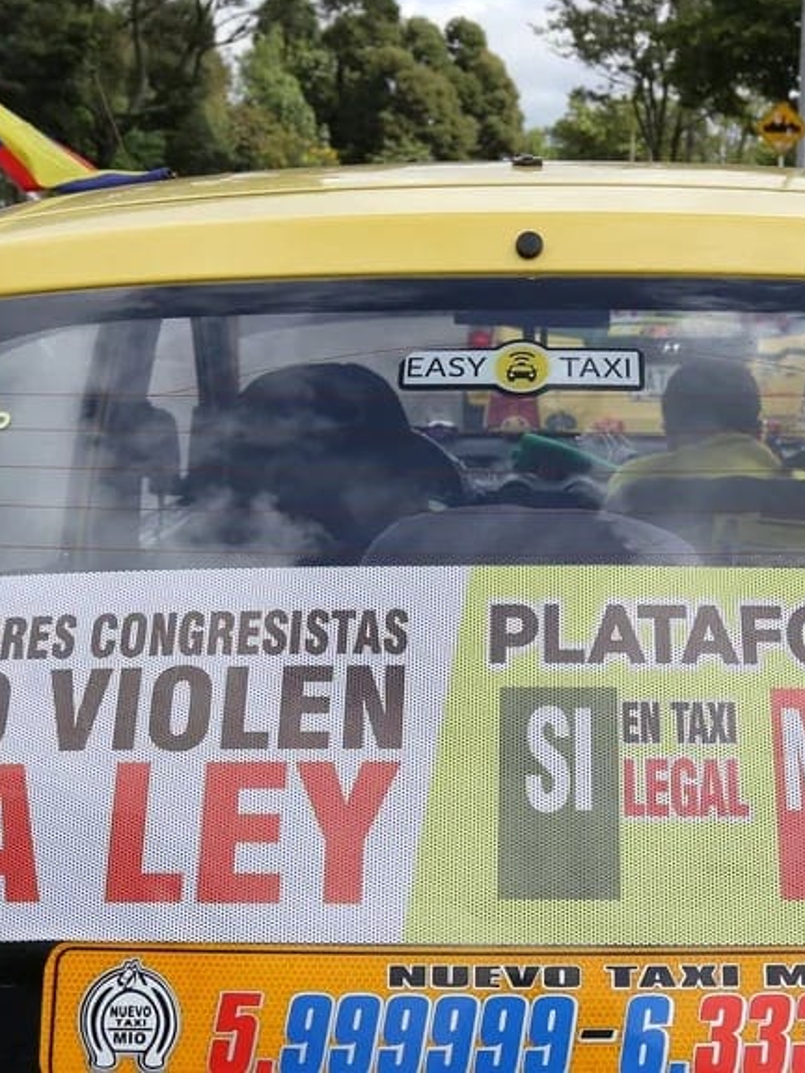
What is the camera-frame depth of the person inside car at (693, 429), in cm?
178.6
